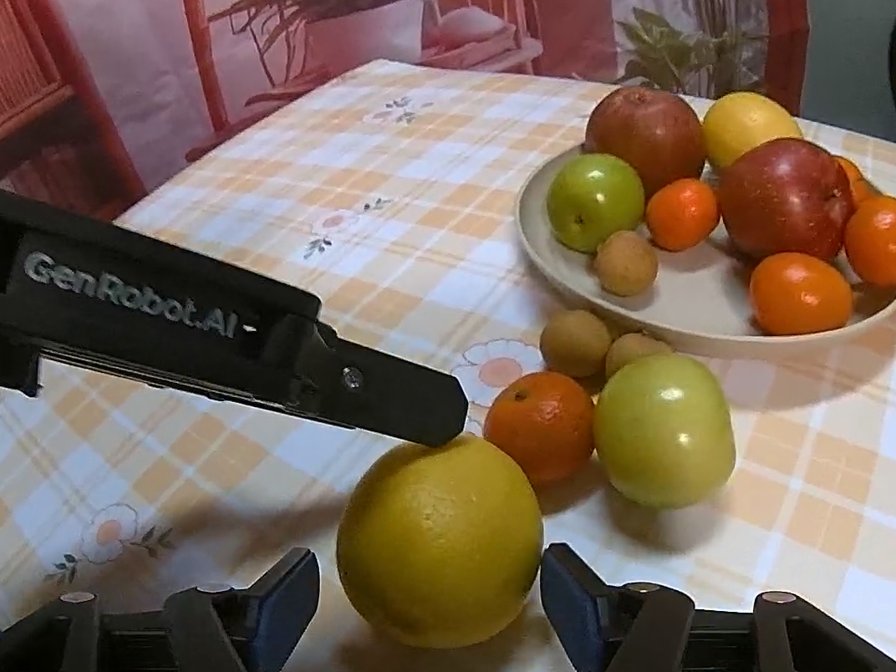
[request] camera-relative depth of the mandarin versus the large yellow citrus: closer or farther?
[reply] farther
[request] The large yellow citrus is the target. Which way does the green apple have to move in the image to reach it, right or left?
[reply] left
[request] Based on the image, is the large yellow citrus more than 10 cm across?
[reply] no
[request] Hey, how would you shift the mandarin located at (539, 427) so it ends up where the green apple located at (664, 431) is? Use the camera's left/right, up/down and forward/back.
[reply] 3.2 cm to the right, 0.1 cm down, 2.3 cm back
